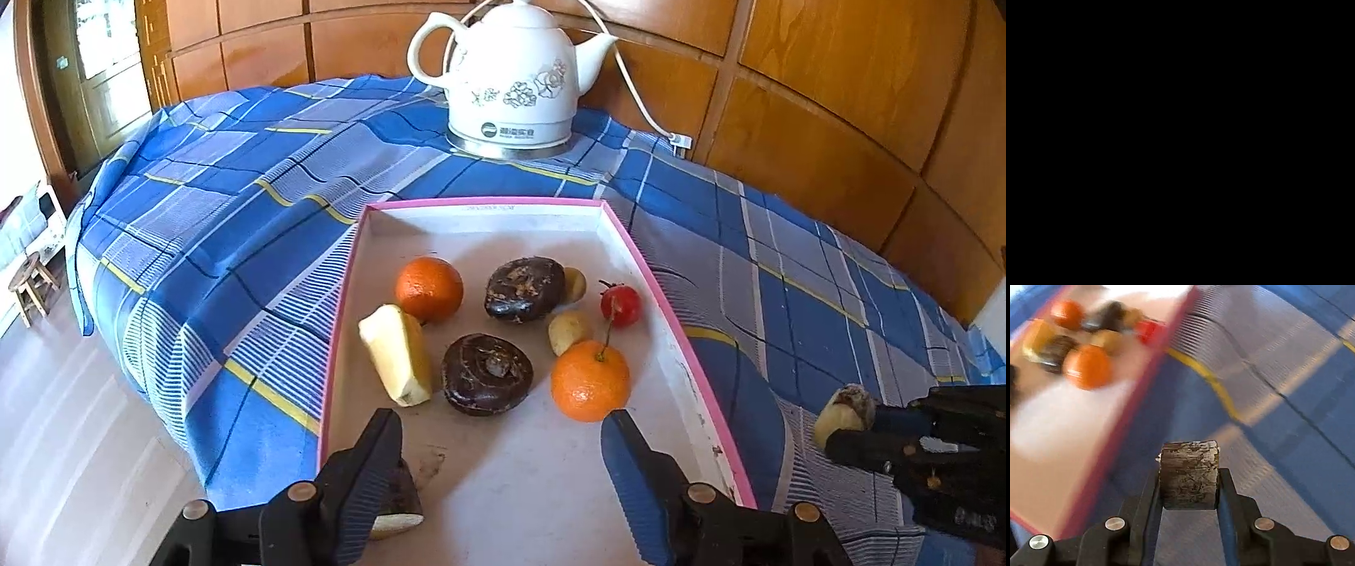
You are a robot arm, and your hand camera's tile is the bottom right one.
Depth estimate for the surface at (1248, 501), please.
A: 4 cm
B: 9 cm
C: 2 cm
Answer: B
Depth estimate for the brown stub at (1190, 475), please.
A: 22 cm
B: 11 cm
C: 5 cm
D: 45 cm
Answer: B
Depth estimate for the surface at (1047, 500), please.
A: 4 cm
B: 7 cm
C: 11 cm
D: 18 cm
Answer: D
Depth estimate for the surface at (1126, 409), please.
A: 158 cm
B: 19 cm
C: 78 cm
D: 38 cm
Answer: B
